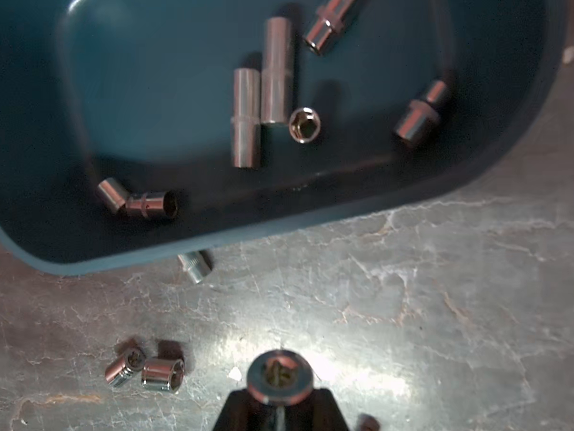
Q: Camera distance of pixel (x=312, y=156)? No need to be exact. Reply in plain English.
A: Relative to the camera, pixel (x=312, y=156) sits at a depth of 18 centimeters.
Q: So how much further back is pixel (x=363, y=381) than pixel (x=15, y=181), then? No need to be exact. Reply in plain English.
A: The camera's distance to pixel (x=363, y=381) is greater than its distance to pixel (x=15, y=181) by 3 centimeters.
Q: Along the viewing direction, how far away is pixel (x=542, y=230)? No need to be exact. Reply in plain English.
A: The camera depth at pixel (x=542, y=230) is 17 centimeters.
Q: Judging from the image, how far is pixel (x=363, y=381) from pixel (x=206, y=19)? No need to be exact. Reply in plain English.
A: As the crow flies, pixel (x=363, y=381) to pixel (x=206, y=19) is 22 centimeters.
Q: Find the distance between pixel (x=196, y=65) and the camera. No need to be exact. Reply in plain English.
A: From the viewpoint of this photo, pixel (x=196, y=65) is 19 centimeters away.
